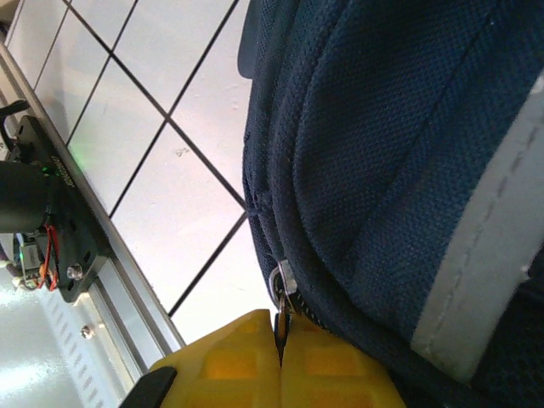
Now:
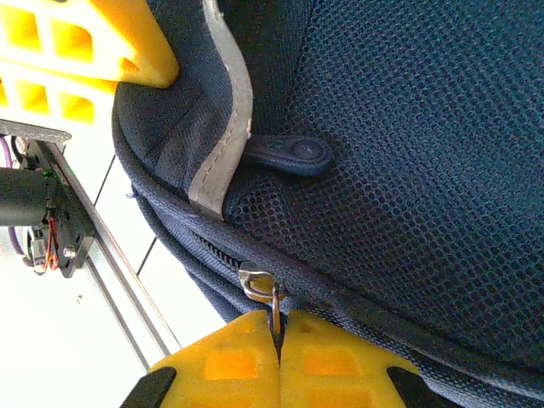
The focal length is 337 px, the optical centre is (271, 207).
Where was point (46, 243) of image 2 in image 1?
[40, 253]
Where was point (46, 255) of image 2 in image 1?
[40, 268]
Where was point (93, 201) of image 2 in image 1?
[108, 212]
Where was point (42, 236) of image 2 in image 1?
[33, 242]
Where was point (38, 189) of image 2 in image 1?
[36, 191]
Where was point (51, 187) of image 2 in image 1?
[52, 188]
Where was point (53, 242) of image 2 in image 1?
[53, 256]
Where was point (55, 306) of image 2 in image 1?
[48, 329]
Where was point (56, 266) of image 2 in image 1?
[55, 286]
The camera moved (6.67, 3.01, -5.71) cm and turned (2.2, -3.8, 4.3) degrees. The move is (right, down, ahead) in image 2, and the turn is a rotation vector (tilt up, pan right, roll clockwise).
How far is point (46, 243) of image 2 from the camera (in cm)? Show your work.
In image 1: (40, 253)
Lens distortion: small
Corrected for the turn = (40, 253) rotated by (-2.2, 3.8, -4.3) degrees = (74, 280)
Parallax in y = 280 - 243 = 37 px
Pixels from centre = 280 - 207 = 73 px
Depth = (focal length · move down - pixels from centre · move ahead) / parallax = (337 · 3.01 - 73 · (-5.71)) / 37 = (1014.37 - (-416.83)) / 37 = 1431.2 / 37 = 38.7 cm
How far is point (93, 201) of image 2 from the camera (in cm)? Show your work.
In image 1: (108, 212)
Lens distortion: small
Corrected for the turn = (108, 212) rotated by (-2.2, 3.8, -4.3) degrees = (136, 236)
Parallax in x = 136 - 93 = 43 px
Pixels from centre = 136 - 271 = -135 px
Depth = (focal length · move right - pixels from centre · move ahead) / parallax = (337 · 6.67 - (-135) · (-5.71)) / 43 = (2247.79 - 770.85) / 43 = 1476.94 / 43 = 34.3 cm
